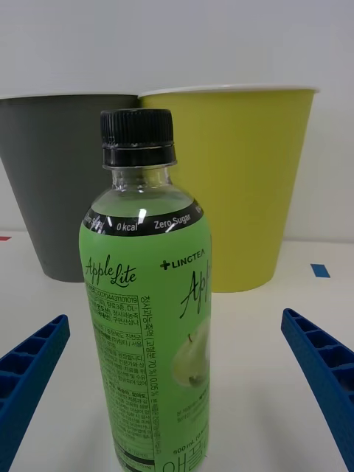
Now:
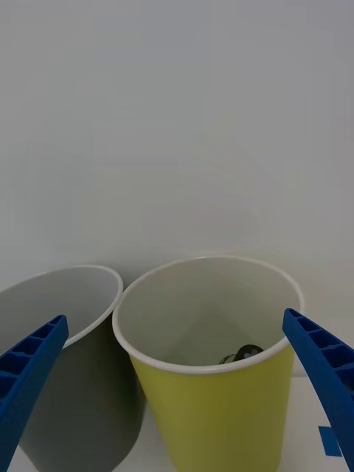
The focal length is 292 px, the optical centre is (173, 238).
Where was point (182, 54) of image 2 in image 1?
out of view
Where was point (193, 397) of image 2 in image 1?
[212, 147]
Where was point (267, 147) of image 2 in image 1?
out of view
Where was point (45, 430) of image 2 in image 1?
[59, 209]
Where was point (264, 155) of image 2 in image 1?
out of view
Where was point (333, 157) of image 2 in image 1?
out of view
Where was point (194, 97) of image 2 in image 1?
out of view
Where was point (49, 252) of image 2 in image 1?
[75, 91]
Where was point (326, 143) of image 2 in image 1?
out of view
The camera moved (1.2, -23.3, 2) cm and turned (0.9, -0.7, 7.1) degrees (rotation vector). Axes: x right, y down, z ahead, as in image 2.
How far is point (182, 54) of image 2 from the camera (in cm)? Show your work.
Match in image 1: out of view, so can't triangulate
Estimated depth ≈ 33.6 cm
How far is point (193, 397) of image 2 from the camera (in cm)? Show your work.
Match in image 1: (212, 147)
Lens distortion: small
Without the rotation = (212, 147) rotated by (-0.9, 0.7, -7.1) degrees = (204, 148)
Shift in y = 148 - 397 = -249 px
Pixels from centre = 148 - 238 = -90 px
Depth = (focal length * move down - pixels from centre * move ahead) / shift = (292 * (-23.3) - (-90) * 2) / (-249) = (-6803.6 - (-180)) / (-249) = -6623.6 / (-249) = 26.6 cm
